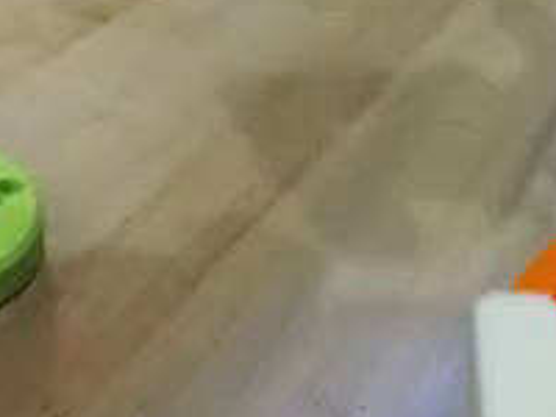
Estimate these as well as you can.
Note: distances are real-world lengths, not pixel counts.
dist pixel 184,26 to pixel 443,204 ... 17.4 centimetres.
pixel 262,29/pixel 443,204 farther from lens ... Pixel 262,29.
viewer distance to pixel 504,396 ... 11.3 centimetres.
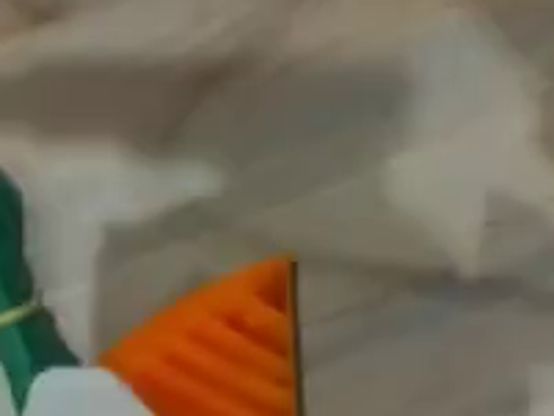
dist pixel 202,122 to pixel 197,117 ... 0.3 centimetres.
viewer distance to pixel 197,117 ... 37.5 centimetres.
